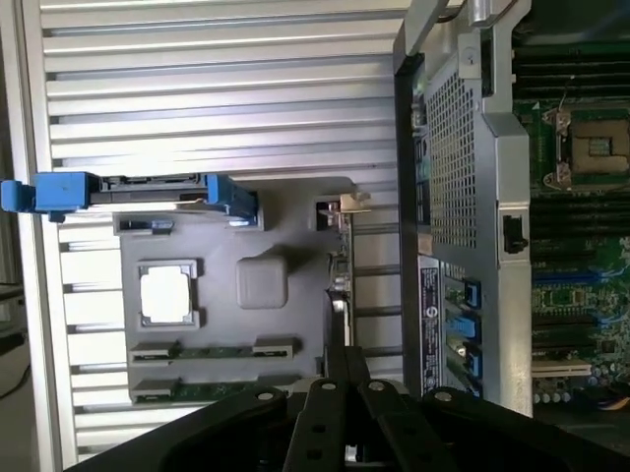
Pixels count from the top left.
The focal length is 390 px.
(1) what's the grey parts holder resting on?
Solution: ribbed metal slats
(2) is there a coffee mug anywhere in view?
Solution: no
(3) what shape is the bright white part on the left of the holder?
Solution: roughly square
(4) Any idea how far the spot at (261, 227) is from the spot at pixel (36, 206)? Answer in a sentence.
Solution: My estimate is 0.157m.
